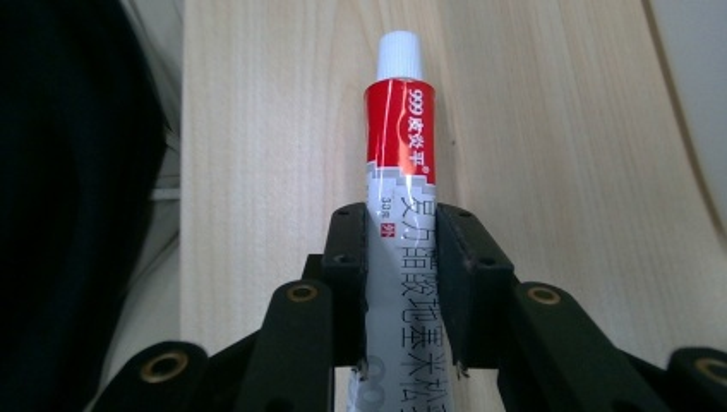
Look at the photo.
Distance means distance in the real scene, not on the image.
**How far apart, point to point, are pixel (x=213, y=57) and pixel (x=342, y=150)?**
About 6.9cm.

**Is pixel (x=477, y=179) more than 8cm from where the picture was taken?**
yes

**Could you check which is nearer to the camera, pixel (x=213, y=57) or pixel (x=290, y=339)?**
The closer one is pixel (x=290, y=339).

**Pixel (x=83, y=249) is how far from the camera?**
Pixel (x=83, y=249) sits about 19.7cm away.

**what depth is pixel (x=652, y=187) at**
Approximately 12.1cm.

